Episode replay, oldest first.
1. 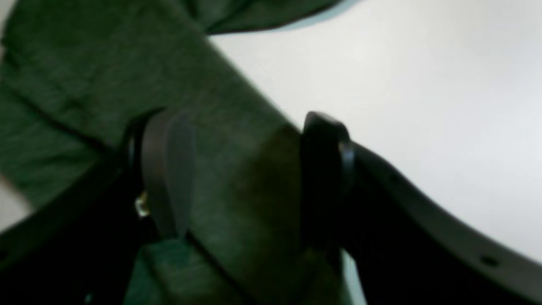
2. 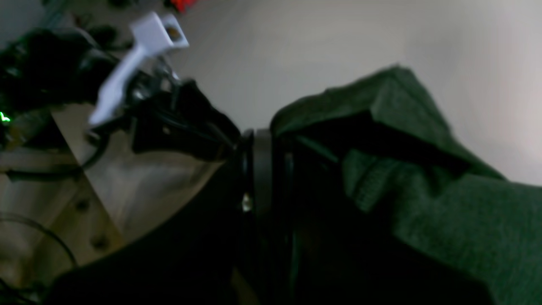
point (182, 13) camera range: 0.385 metres.
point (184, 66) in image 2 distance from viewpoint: 0.339 metres.
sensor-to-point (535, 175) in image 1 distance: 0.108 metres.
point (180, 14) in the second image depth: 0.387 metres.
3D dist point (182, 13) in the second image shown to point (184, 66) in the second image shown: 0.118 metres.
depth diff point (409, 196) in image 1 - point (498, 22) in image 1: -0.046 metres.
